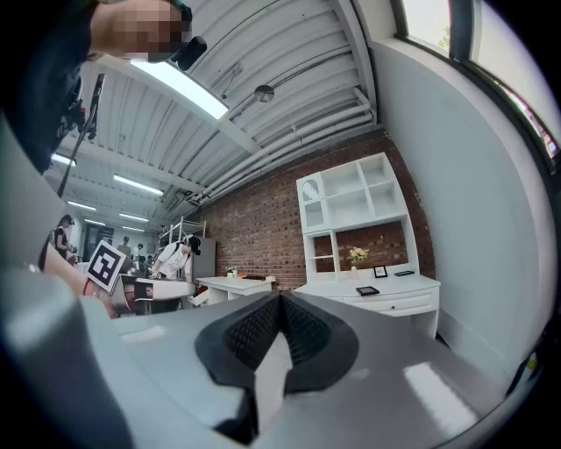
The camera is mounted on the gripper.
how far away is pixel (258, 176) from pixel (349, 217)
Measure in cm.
174.1
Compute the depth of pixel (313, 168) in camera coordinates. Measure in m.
1.750
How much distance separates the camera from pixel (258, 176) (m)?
2.336
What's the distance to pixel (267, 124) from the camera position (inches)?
65.8
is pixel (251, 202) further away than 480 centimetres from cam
Nope.
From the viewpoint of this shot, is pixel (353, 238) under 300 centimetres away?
Yep.
